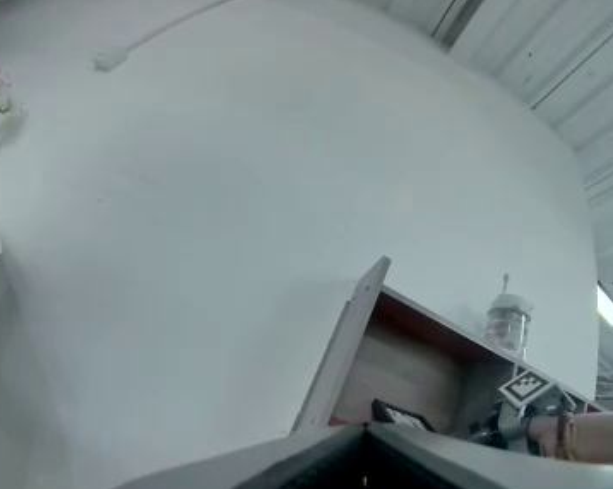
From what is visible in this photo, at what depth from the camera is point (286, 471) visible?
2.30 inches

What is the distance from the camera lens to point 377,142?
2.241 feet

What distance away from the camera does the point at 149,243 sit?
0.48 meters

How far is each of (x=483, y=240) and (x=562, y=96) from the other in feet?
4.45

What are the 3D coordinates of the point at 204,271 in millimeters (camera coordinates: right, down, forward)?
(-187, 44, 470)

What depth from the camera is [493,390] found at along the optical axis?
0.34 meters

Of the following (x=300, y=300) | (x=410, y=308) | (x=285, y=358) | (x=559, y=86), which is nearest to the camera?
(x=410, y=308)

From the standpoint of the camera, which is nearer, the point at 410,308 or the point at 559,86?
the point at 410,308

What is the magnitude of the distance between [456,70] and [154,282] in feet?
4.83

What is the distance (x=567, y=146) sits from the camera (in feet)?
3.64

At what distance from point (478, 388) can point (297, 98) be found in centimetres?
85.2

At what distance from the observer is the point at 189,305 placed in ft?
1.44

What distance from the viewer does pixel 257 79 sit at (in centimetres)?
72.3

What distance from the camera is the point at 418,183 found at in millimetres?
646

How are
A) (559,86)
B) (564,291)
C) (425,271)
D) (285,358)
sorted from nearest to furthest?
(285,358) → (425,271) → (564,291) → (559,86)

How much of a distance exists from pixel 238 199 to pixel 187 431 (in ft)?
1.44

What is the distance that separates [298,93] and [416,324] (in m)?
0.69

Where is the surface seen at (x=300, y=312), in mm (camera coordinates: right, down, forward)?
(-13, 122, 461)

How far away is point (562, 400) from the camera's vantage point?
20.2 cm

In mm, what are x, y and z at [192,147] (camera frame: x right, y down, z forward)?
(-260, -223, 584)

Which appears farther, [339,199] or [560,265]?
[560,265]

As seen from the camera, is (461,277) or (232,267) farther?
(461,277)

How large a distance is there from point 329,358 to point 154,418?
314 millimetres
